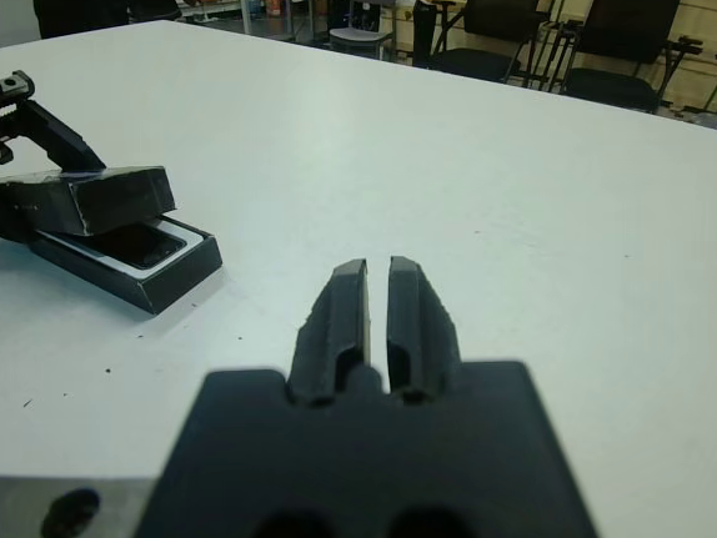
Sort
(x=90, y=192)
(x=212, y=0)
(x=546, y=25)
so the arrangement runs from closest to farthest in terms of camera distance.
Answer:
(x=90, y=192) < (x=546, y=25) < (x=212, y=0)

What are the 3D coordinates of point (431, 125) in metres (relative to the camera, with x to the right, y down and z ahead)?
(0.082, -0.162, 0.419)

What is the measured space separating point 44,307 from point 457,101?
1.558ft

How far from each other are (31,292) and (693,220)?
17.94 inches

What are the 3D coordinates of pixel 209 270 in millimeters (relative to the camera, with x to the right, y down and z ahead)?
(-85, 1, 217)

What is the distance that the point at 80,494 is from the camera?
0.423 ft

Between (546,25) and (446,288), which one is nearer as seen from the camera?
(446,288)

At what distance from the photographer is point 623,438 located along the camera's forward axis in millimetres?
149

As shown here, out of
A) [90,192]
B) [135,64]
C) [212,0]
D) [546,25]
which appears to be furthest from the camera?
[212,0]

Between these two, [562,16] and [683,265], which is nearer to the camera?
[683,265]

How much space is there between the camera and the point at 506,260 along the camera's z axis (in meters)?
0.239

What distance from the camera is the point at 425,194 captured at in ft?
0.988

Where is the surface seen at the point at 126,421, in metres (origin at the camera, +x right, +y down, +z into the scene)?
(-0.093, 0.062, 0.151)

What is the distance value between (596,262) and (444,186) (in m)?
0.130

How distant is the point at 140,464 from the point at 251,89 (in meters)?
0.471

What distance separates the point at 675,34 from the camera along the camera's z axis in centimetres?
200.4

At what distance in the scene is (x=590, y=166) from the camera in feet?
1.156

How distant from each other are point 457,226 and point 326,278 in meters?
0.109

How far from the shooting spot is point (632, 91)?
1.780 meters

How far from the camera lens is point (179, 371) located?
0.170 m

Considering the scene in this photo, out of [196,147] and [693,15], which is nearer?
[196,147]

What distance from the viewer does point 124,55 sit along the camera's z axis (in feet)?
1.971
